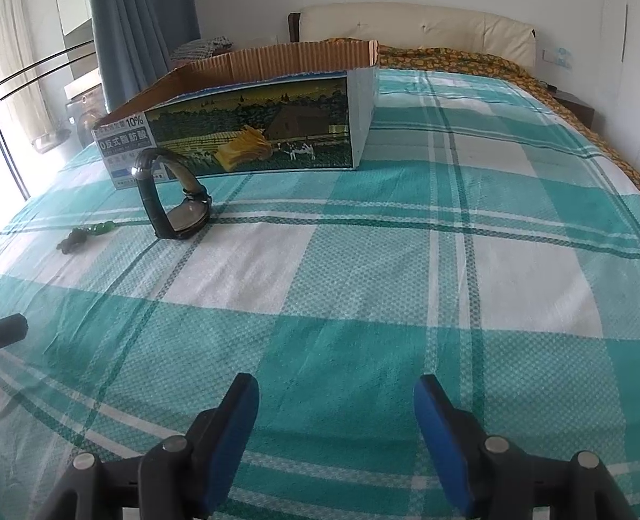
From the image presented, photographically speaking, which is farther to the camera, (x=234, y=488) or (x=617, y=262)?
(x=617, y=262)

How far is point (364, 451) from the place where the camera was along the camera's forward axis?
108 mm

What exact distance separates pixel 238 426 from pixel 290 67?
0.426 m

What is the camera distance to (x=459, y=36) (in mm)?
1702

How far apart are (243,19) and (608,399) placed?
2.860m

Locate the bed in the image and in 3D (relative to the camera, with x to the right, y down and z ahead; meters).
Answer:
(475, 63), at (0.968, -1.295, 1.674)

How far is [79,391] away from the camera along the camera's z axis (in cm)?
13.6

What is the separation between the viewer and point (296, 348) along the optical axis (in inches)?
5.78

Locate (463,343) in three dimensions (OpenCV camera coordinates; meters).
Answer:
(0.065, 0.037, 0.136)

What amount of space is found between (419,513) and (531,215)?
0.207m

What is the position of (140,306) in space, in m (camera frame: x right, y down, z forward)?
(-0.111, 0.026, 0.179)

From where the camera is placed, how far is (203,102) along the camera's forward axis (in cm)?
24.1

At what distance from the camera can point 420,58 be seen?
173.5 centimetres

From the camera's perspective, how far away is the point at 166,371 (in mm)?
144

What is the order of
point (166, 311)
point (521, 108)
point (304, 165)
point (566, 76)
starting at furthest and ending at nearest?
point (566, 76), point (521, 108), point (304, 165), point (166, 311)

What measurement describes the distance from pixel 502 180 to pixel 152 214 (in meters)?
0.269

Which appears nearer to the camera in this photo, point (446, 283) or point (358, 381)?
point (358, 381)

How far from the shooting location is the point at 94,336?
165 millimetres
